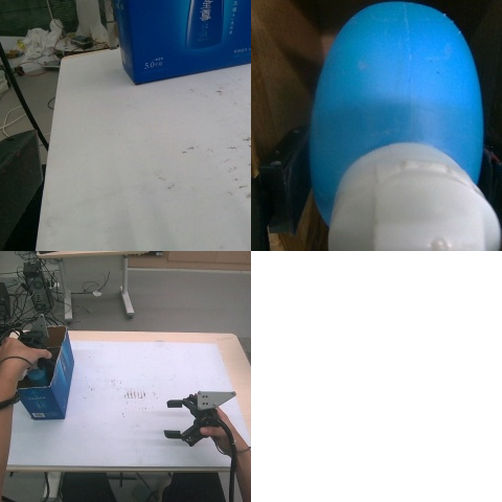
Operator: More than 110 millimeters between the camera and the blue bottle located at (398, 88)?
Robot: No.
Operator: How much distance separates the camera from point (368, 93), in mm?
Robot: 66
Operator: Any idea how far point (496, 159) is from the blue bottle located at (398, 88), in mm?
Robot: 39
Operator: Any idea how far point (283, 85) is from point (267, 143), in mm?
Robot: 27
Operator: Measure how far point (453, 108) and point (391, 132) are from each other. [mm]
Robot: 20
